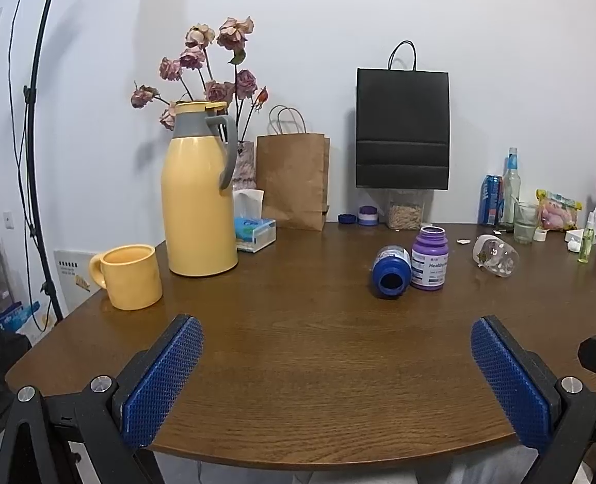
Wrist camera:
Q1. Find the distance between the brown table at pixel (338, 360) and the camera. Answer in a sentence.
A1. It's 341 millimeters away.

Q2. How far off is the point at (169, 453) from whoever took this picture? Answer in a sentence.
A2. Its depth is about 218 millimeters.

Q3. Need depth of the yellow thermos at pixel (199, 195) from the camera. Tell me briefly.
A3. 519 millimeters, roughly.

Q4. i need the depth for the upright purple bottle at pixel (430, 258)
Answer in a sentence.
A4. It's 482 millimeters away.

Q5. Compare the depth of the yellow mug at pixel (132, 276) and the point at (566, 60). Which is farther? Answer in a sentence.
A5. The point at (566, 60) lies farther out.

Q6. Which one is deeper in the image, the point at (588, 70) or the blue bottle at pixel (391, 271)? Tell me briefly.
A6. Probably the point at (588, 70).

